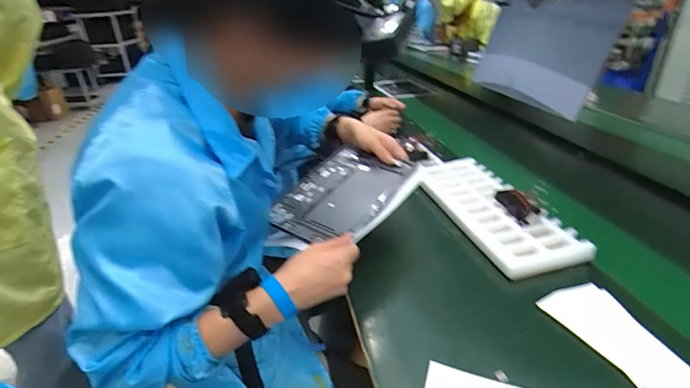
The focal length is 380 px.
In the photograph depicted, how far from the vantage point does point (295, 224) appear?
62.1 cm

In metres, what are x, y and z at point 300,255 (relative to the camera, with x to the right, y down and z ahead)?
(-0.061, 0.083, 0.518)

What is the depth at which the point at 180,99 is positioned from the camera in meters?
0.462

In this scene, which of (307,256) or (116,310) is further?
(307,256)

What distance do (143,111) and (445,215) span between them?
19.95 inches

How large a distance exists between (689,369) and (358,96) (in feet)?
3.712

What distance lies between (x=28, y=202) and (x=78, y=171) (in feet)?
1.416

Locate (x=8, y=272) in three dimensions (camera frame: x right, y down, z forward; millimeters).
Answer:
(-642, 150, 728)

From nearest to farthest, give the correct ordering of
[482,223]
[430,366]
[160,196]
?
[160,196] < [430,366] < [482,223]

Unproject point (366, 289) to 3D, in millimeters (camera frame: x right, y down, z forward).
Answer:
(34, 149, 597)

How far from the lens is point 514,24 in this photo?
1098 millimetres

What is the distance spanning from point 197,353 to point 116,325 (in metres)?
0.096

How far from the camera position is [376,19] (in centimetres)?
44.1

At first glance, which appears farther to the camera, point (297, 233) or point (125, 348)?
point (297, 233)

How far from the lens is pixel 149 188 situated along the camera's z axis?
0.409 m

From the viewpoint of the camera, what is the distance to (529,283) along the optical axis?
577 mm

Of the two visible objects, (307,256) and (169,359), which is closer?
(169,359)

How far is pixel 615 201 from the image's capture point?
38.20 inches

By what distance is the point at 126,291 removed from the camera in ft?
1.355

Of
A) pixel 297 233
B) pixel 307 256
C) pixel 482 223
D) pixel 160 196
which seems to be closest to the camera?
pixel 160 196

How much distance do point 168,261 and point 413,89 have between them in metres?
1.478

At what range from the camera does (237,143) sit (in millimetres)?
497

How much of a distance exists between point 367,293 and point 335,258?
0.116 metres
